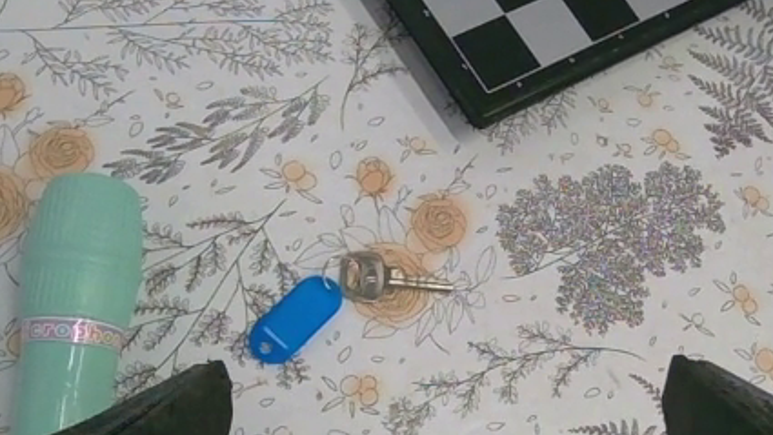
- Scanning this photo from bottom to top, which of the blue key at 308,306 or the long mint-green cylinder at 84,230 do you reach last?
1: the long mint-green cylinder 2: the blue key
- 1: the long mint-green cylinder
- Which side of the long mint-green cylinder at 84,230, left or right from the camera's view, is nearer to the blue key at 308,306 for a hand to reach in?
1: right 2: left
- 1: right
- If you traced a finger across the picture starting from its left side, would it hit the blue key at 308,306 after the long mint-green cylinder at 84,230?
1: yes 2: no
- 1: yes
